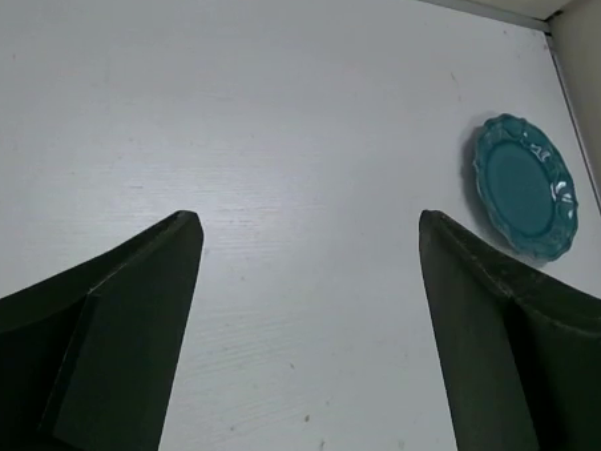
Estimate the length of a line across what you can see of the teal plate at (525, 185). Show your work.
Real size ≈ 20.6 cm
Edge pixels: (491, 119), (559, 255)
Apparent size = √((559 - 491)² + (255 - 119)²) = 152 px
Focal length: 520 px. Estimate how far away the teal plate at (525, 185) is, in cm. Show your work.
Depth = focal length · real size / apparent size = 520 · 20.6 / 152 = 70.5 cm
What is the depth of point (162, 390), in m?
0.118
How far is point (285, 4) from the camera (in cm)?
60.1
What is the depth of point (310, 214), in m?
0.524
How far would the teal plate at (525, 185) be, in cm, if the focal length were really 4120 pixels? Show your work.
Depth = focal length · real size / apparent size = 4120 · 20.6 / 152 = 558.4 cm
